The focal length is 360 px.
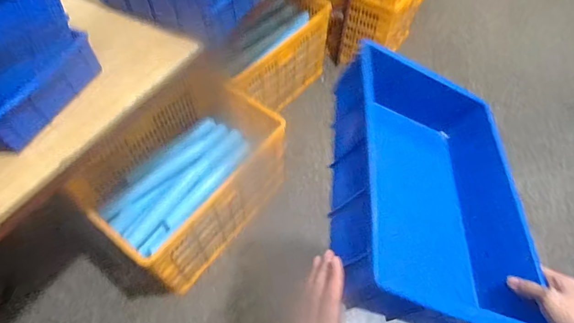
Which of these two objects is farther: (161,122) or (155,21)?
(161,122)

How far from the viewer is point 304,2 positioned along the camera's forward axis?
166.8 centimetres

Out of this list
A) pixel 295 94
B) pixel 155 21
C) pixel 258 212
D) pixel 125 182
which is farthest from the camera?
pixel 295 94

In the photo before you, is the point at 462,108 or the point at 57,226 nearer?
the point at 462,108

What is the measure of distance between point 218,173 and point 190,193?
0.461ft

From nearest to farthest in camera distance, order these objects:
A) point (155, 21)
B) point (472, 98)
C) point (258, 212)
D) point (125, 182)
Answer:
point (472, 98), point (155, 21), point (125, 182), point (258, 212)

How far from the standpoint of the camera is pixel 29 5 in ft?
2.087

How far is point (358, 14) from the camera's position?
5.570 feet

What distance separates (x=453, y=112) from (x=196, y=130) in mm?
1111

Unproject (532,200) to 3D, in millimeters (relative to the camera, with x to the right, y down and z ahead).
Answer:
(1036, 165, 1521)

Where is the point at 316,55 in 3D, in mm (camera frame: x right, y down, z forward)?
(140, -512, 1742)

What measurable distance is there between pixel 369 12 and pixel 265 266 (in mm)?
1219

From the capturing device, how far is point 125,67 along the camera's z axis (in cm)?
91.7

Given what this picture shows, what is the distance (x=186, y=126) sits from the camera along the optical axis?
1.483 m

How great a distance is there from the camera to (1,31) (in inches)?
23.97

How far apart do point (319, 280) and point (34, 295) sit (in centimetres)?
138.6

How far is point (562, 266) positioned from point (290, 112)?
4.340 ft

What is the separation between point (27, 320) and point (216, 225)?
74.6cm

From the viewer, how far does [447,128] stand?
685 millimetres

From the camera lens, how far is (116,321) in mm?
1247

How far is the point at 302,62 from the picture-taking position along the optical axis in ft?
5.522

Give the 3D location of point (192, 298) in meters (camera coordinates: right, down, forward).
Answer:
(-0.337, 0.490, 1.284)

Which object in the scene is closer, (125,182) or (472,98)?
(472,98)
